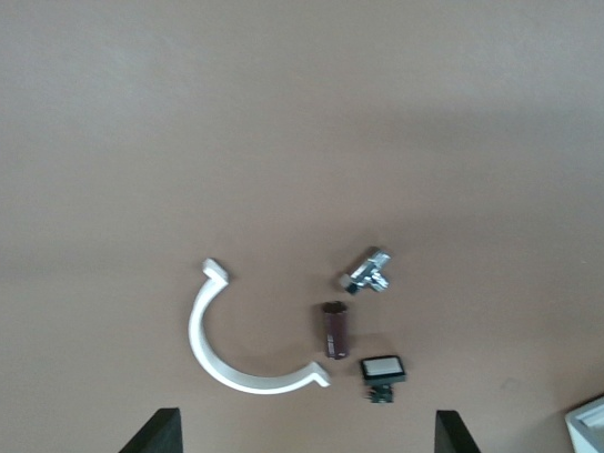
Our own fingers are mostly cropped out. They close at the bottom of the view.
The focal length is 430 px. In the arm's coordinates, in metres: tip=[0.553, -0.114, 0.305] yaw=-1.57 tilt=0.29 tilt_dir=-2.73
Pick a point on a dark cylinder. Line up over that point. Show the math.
Dark cylinder: pixel (333, 310)
Where the gripper would land: (289, 229)
Offset right in the picture ≈ 0.043 m
Offset up in the picture ≈ -0.091 m
Picture right, in the arm's axes = (cos(yaw), sin(yaw)) = (cos(-1.57), sin(-1.57)) = (0.001, -1.000)
Picture up, in the arm's axes = (-sin(yaw), cos(yaw)) = (1.000, 0.001)
Move = offset right * picture right + offset up * picture up = 0.043 * (0.001, -1.000) + (-0.091) * (1.000, 0.001) = (-0.091, -0.043) m
New position = tip + move = (0.553, -0.114) + (-0.091, -0.043) = (0.462, -0.157) m
Length of the move = sqrt((-0.091)^2 + (-0.043)^2) = 0.101 m
Lined up before the move (within 0.02 m)? 0.101 >= 0.02, so no
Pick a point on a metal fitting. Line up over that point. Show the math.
Metal fitting: pixel (365, 272)
Where the gripper would land: (289, 229)
Offset right in the picture ≈ 0.079 m
Offset up in the picture ≈ -0.049 m
Picture right, in the arm's axes = (cos(yaw), sin(yaw)) = (cos(-1.57), sin(-1.57)) = (0.001, -1.000)
Picture up, in the arm's axes = (-sin(yaw), cos(yaw)) = (1.000, 0.001)
Move = offset right * picture right + offset up * picture up = 0.079 * (0.001, -1.000) + (-0.049) * (1.000, 0.001) = (-0.049, -0.079) m
New position = tip + move = (0.553, -0.114) + (-0.049, -0.079) = (0.504, -0.193) m
Length of the move = sqrt((-0.049)^2 + (-0.079)^2) = 0.093 m
Lined up before the move (within 0.02 m)? 0.093 >= 0.02, so no
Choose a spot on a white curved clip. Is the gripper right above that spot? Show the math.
White curved clip: pixel (229, 376)
Where the gripper would land: (289, 229)
Offset right in the picture ≈ -0.079 m
Offset up in the picture ≈ -0.169 m
Picture right, in the arm's axes = (cos(yaw), sin(yaw)) = (cos(-1.57), sin(-1.57)) = (0.001, -1.000)
Picture up, in the arm's axes = (-sin(yaw), cos(yaw)) = (1.000, 0.001)
Move = offset right * picture right + offset up * picture up = -0.079 * (0.001, -1.000) + (-0.169) * (1.000, 0.001) = (-0.169, 0.079) m
New position = tip + move = (0.553, -0.114) + (-0.169, 0.079) = (0.384, -0.035) m
Length of the move = sqrt((-0.169)^2 + 0.079^2) = 0.187 m
Lined up (within 0.02 m)? 0.187 >= 0.02, so no
